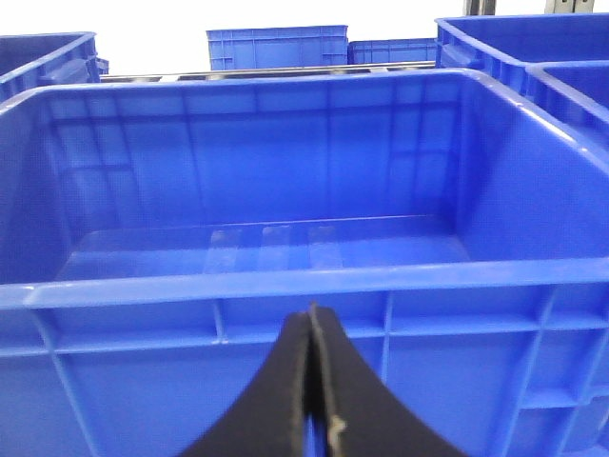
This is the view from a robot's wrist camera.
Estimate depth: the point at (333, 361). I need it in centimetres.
Somewhere near 8.8 centimeters.
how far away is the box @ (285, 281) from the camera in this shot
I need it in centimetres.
It's roughly 17.6 centimeters from the lens.
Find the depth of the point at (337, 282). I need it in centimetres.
Looks like 17.6 centimeters.
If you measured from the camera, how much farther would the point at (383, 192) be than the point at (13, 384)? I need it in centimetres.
28.7 centimeters.
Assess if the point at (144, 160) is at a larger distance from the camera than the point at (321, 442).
yes
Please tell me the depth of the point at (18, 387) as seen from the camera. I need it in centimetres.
The camera is 20.0 centimeters from the point at (18, 387).
